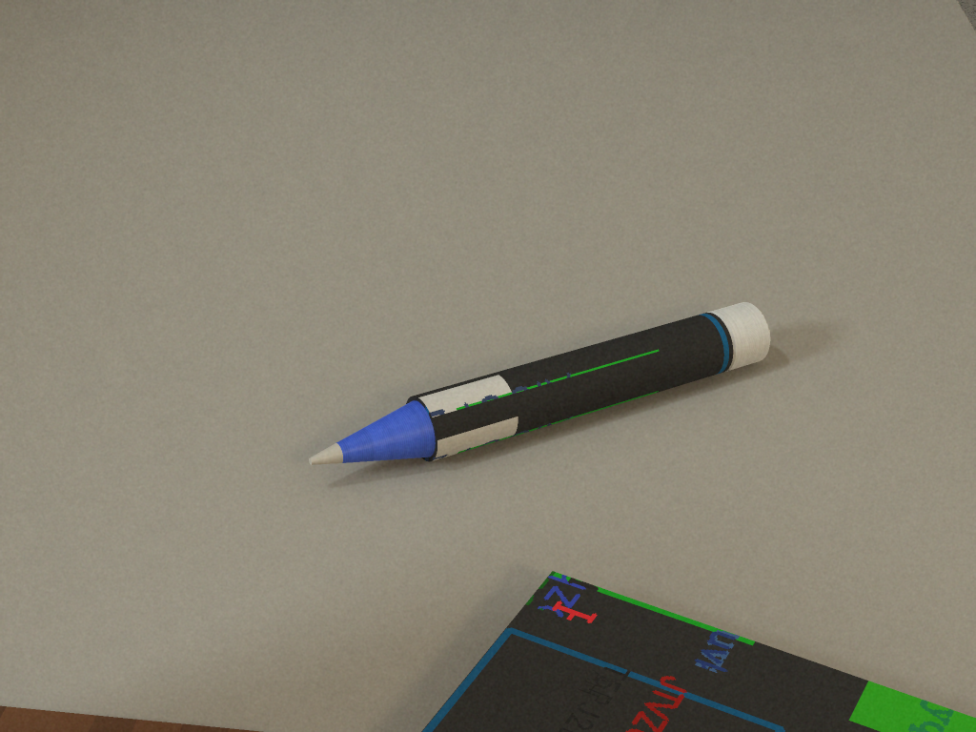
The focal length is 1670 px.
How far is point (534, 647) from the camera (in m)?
0.364
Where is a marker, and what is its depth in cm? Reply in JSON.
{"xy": [559, 388], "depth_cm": 45.2}
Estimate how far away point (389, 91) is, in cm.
66.9
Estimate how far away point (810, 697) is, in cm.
35.3
